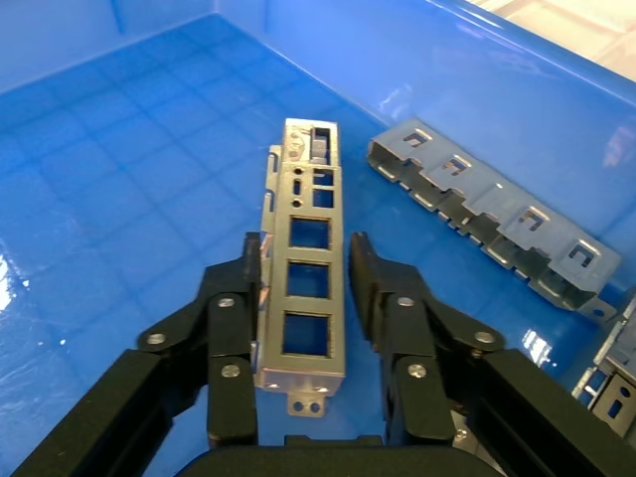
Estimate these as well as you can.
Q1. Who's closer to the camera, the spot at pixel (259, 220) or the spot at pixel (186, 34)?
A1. The spot at pixel (259, 220), by the look of it.

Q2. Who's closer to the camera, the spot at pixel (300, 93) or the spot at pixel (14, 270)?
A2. The spot at pixel (14, 270), by the look of it.

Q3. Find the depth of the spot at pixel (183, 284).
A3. I'd say 17.8 centimetres.

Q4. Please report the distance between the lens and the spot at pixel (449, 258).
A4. Roughly 20.2 centimetres.

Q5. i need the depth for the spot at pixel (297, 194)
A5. 18.8 centimetres.

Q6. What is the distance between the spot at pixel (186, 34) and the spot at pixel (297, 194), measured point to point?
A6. I'd say 17.1 centimetres.

